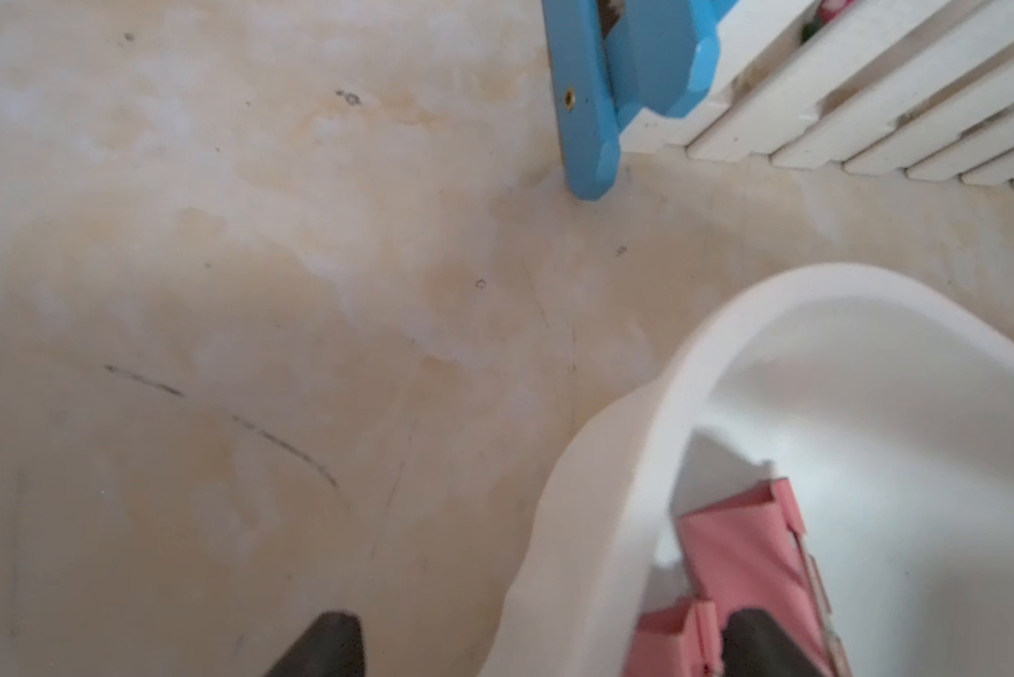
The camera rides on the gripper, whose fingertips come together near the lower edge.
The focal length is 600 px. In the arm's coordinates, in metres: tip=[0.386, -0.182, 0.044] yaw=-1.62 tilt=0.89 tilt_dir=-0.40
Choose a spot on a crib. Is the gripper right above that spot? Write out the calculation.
Crib: pixel (1012, 13)
Where the gripper would land: (475, 622)
Gap right in the picture ≈ 0.100 m
Gap up in the picture ≈ 0.119 m
Picture right, in the arm's axes = (cos(yaw), sin(yaw)) = (cos(-1.62), sin(-1.62)) = (-0.049, -0.999)
Picture up, in the arm's axes = (-sin(yaw), cos(yaw)) = (0.999, -0.049)
Move = gap right × picture right + gap up × picture up = 0.100 × (-0.049, -0.999) + 0.119 × (0.999, -0.049) = (0.114, -0.106) m
New position = tip + move = (0.386, -0.182) + (0.114, -0.106) = (0.500, -0.288) m
Length of the move = √(0.114² + (-0.106)²) = 0.156 m
Lined up (within 0.02 m)? 0.156 ≥ 0.02, so no
